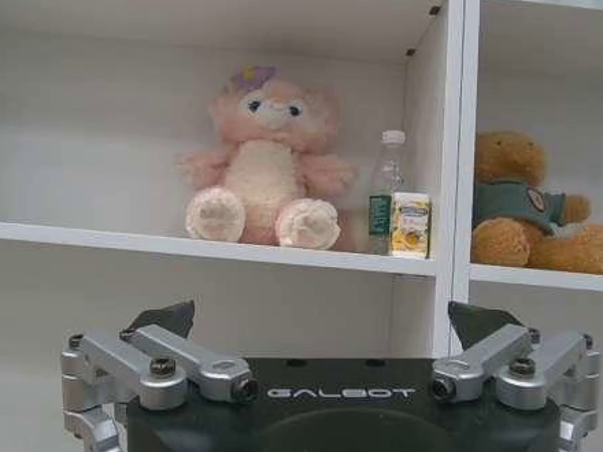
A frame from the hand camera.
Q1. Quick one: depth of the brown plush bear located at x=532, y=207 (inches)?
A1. Looks like 29 inches.

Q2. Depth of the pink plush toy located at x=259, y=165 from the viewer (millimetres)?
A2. Maybe 715 millimetres.

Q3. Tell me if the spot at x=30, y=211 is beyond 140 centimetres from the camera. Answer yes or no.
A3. No.

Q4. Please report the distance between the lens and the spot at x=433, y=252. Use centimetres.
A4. Approximately 63 centimetres.

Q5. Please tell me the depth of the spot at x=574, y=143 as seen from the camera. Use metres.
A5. The camera is 0.88 metres from the spot at x=574, y=143.

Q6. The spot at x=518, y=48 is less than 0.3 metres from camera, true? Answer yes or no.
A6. No.

